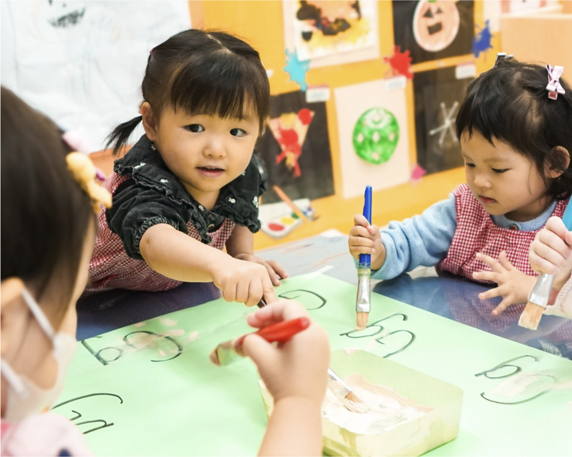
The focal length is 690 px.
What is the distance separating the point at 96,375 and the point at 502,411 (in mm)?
358

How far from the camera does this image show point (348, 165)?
1423 millimetres

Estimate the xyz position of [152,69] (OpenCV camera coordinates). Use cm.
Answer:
(-15, -18, 79)

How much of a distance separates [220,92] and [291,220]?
2.10ft

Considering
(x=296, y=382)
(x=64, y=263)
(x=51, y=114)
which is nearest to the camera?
(x=64, y=263)

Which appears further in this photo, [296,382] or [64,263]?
[296,382]

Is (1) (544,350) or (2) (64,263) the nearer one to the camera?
(2) (64,263)

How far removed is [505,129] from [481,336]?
24 centimetres

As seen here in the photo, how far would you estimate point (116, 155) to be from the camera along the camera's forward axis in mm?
1047

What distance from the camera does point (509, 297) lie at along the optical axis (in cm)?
71

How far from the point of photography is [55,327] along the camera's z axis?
35cm

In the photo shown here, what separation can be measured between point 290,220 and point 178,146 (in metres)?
0.62

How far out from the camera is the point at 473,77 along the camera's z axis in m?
1.56

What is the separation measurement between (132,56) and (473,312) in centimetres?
71

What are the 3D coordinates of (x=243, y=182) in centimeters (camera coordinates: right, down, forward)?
(-6, -6, 89)

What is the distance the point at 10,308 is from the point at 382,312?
19.0 inches

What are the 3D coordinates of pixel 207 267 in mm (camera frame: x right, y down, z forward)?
(-74, 37, 653)

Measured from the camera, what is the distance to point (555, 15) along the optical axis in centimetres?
144

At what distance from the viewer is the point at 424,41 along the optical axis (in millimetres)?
1472

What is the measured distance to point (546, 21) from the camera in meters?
1.43

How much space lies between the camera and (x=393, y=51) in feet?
4.72

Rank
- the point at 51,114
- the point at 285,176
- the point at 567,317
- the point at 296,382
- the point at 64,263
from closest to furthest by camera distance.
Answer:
the point at 64,263, the point at 296,382, the point at 567,317, the point at 51,114, the point at 285,176

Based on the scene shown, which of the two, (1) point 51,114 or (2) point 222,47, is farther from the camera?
(1) point 51,114
